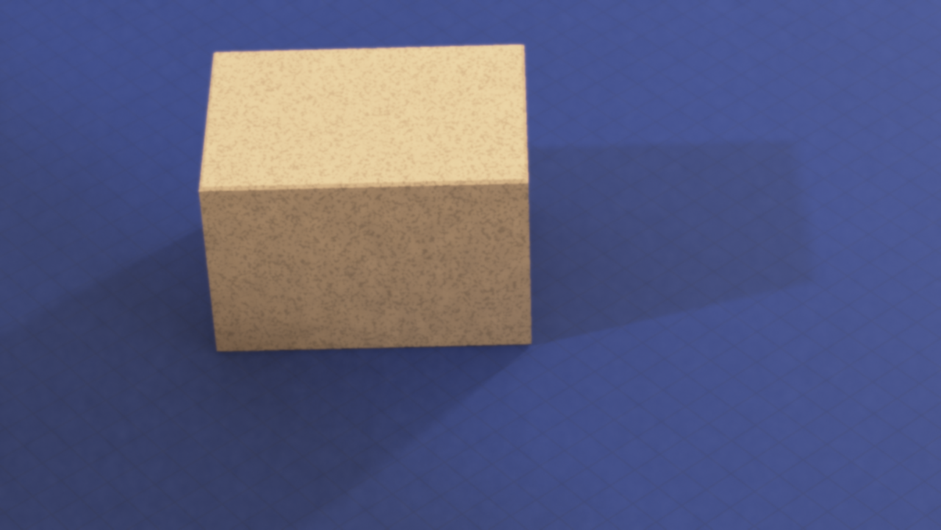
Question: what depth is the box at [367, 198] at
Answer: About 73.9 cm.

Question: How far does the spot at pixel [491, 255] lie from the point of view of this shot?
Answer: About 75.2 cm.

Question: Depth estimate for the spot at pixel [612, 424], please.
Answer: About 74.8 cm.

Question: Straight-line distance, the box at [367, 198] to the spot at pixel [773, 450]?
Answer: About 12.2 cm.

